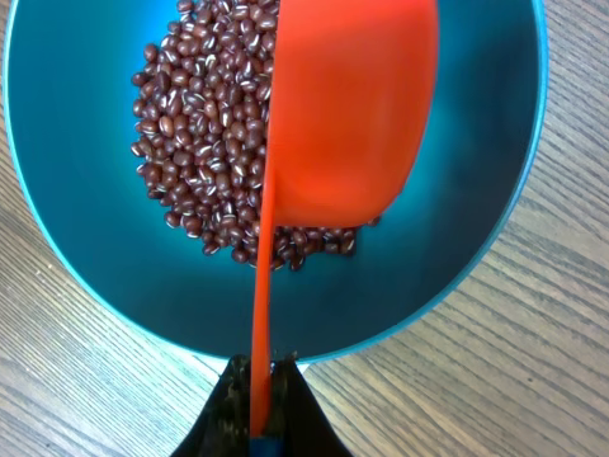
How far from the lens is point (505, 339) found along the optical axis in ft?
0.73

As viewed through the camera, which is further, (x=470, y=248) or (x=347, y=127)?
(x=470, y=248)

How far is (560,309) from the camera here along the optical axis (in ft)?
0.70

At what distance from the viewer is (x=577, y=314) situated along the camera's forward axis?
0.21 m

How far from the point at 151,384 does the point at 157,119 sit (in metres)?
0.17

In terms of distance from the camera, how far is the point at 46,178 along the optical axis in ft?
0.47

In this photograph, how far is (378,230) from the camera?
0.568 feet

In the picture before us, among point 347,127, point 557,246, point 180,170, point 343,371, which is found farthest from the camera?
point 343,371

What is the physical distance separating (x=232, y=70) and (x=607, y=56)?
0.553 ft

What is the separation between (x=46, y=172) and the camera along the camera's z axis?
143mm

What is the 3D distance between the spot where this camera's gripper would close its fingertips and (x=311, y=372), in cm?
15.4

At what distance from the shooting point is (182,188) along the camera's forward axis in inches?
6.98

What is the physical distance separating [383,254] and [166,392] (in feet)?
0.59

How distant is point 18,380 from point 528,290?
32.9 cm

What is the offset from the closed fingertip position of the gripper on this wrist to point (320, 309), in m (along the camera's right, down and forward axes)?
(0.013, -0.004, 0.060)

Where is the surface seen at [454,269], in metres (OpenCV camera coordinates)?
(0.042, 0.012, 0.121)

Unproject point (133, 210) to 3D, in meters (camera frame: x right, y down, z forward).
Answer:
(-0.074, -0.008, 0.172)

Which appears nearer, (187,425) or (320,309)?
(320,309)

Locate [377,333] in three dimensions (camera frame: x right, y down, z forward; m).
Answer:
(0.021, 0.031, 0.124)

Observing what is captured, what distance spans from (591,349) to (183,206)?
0.21 metres

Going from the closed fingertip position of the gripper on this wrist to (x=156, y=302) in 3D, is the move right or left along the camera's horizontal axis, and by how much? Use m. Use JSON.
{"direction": "left", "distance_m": 0.047}

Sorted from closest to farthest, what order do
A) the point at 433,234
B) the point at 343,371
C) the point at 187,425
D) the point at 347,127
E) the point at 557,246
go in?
1. the point at 347,127
2. the point at 433,234
3. the point at 557,246
4. the point at 343,371
5. the point at 187,425

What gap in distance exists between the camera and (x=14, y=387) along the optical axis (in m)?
0.28

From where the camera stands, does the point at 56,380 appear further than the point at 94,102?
Yes

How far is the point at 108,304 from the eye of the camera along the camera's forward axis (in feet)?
0.45

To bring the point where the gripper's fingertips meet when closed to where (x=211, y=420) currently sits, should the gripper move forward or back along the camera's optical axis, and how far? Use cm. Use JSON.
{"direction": "back", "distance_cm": 3.1}
